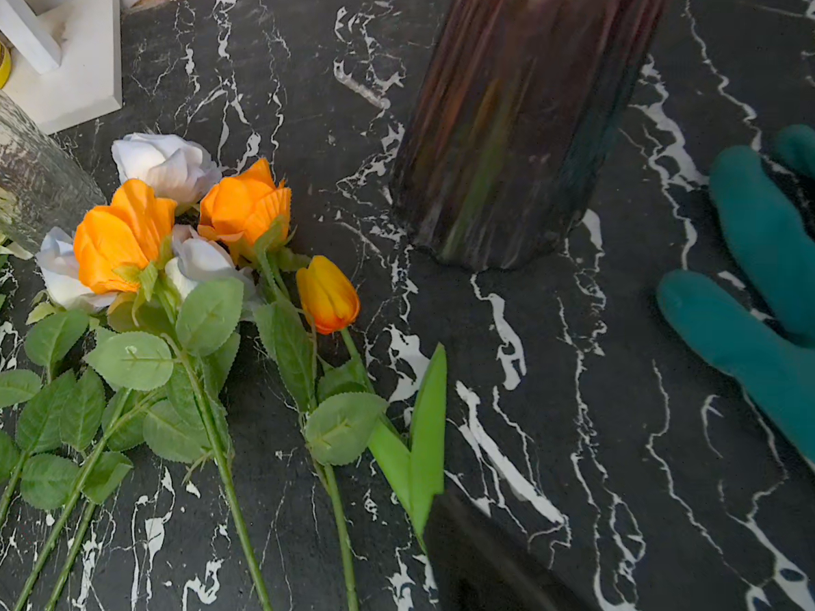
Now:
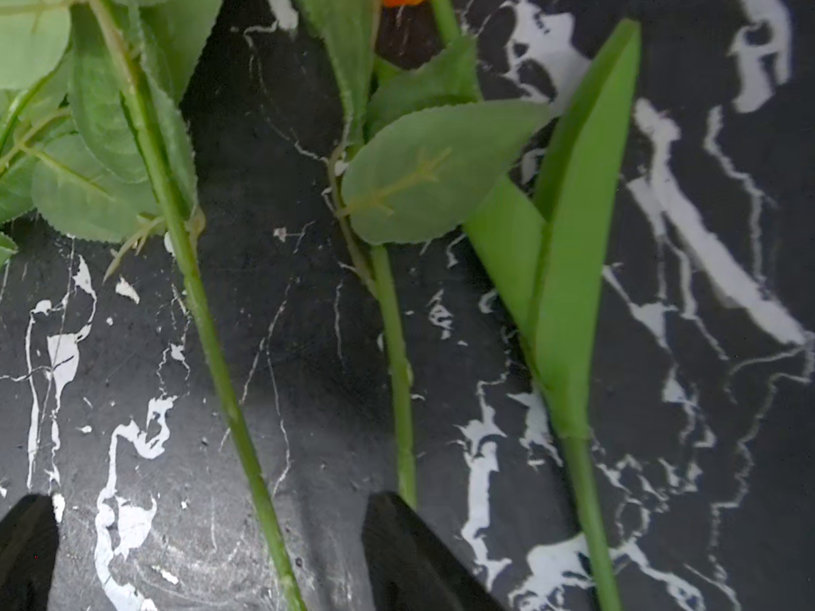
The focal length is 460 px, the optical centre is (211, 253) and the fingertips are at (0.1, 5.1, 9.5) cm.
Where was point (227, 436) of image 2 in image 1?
[254, 587]
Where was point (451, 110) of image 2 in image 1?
[352, 395]
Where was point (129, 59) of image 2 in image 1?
[197, 381]
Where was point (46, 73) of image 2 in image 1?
[160, 385]
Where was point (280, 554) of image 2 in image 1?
out of view
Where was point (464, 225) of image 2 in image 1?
[372, 452]
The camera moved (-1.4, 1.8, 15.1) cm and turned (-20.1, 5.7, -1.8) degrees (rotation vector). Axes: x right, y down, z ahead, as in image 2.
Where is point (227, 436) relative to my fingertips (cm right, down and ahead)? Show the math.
In image 1: (254, 587)
Lens distortion: small, but non-square pixels can throw off triangulation
Depth ≈ 16.1 cm
Right of the camera ≈ 0.6 cm
Down from the camera ≈ 6.0 cm
Offset = (right, down, depth) - fingertips = (0.6, 6.0, 16.1) - (0.1, 5.1, 9.5) = (0.5, 0.9, 6.6) cm
Between the fingers? no
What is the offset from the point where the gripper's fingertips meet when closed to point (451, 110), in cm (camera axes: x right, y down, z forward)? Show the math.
In image 1: (352, 395)
Lens distortion: small
With the camera's turn undone = (352, 395) rotated by (20.1, -5.7, 1.8) degrees = (296, 231)
Disparity in x = 296 - 451 = -155 px
Pixels from centre = 296 - 211 = 85 px
Depth = (focal length · move right - pixels from centre · move ahead) / disparity = (460 · (-1.4) - 85 · 15.1) / (-155) = (-644 - 1283.5) / (-155) = -1927.5 / (-155) = 12.4 cm
Right of the camera ≈ 6.5 cm
Down from the camera ≈ -3.6 cm
Offset = (right, down, depth) - fingertips = (6.5, -3.6, 12.4) - (0.1, 5.1, 9.5) = (6.4, -8.7, 2.9) cm
Between the fingers? no
